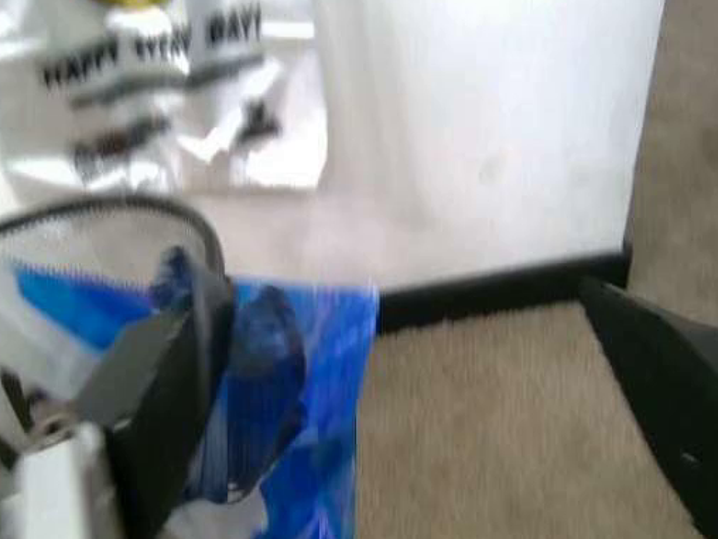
The image puts the point at column 194, row 77 at a depth of seventeen inches.
Comparing how far the point at column 98, row 85 and the point at column 525, row 212 are from the camera, the farther is the point at column 525, row 212.
In camera coordinates, the point at column 320, row 225 has a depth of twenty inches.
The scene depth at the point at column 274, row 149 is seventeen inches.
The point at column 371, row 442 sits nineteen inches from the camera.
Along the camera's viewing axis, the point at column 458, row 62 is eighteen inches out.
